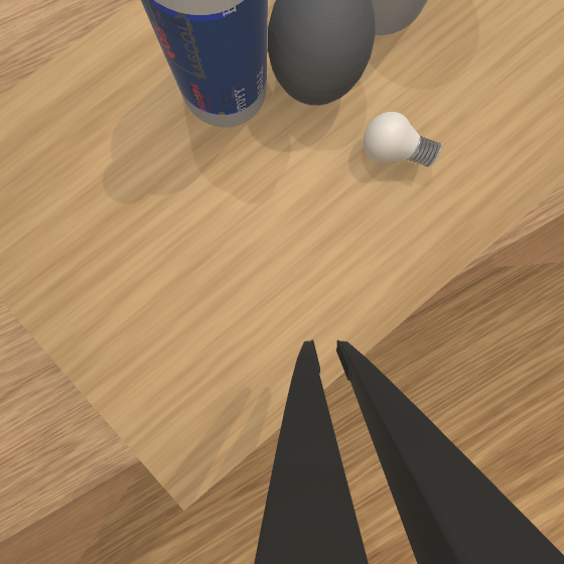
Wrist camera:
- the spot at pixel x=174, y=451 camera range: 19.5 centimeters.
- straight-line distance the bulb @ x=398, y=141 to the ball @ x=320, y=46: 7.3 centimeters.
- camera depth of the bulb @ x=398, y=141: 17.9 centimeters.
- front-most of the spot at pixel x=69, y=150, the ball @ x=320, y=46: The ball @ x=320, y=46.
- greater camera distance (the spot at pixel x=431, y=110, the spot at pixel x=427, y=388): The spot at pixel x=427, y=388.
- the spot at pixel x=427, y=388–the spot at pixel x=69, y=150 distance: 73.4 centimeters.
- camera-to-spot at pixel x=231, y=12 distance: 11.9 centimeters.
